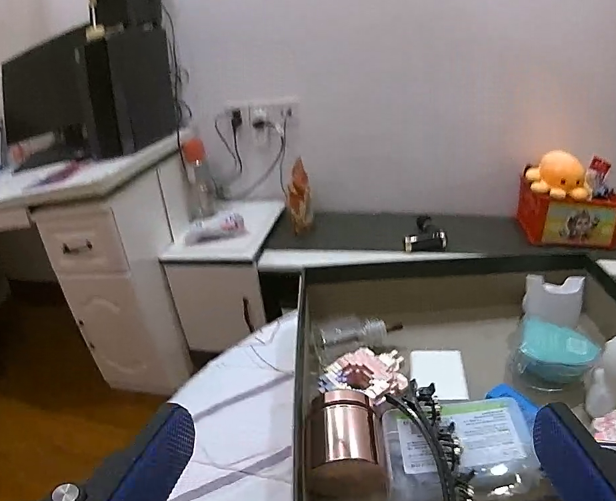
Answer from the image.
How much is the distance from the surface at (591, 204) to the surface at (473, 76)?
approx. 53.5 cm
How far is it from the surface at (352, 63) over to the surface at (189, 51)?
approx. 54.9 cm
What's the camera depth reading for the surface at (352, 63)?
approx. 118.2 cm
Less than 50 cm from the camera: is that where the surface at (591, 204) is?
no
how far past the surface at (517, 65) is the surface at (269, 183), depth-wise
approx. 32.9 cm
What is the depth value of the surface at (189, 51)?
approx. 124.2 cm
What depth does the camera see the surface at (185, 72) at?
approx. 127.9 cm
